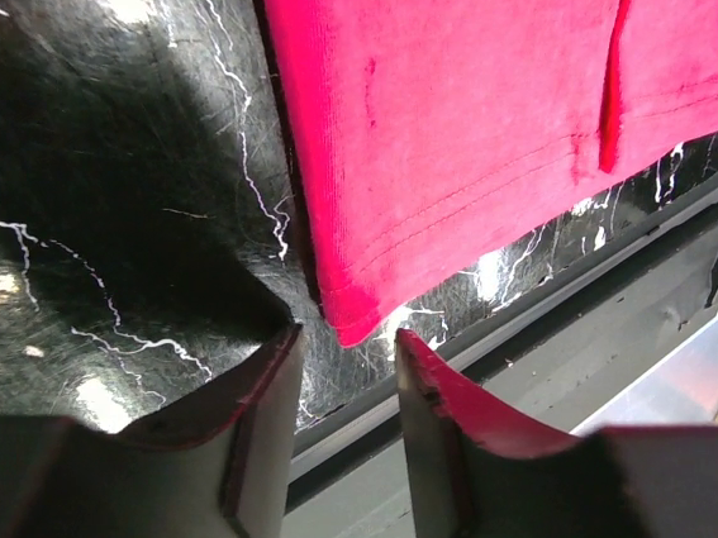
Could you estimate how far point 466,293 is from the camera? (Unit: millimeters) Digits only.
192
distance camera point 607,252
(Unit: millimeters) Digits only.
253
Could you estimate how far point 258,333 is from the camera? (Unit: millimeters) Digits only.
143
Say the depth of point 37,120. (Unit: millimeters) Digits only.
88
Let me know the depth of point 299,104. (Unit: millimeters) Digits only.
108
What distance separates point 247,84 from the camera? (Unit: millimeters) Digits only.
106
depth from camera for point 128,93
(Unit: millimeters) Digits only.
94
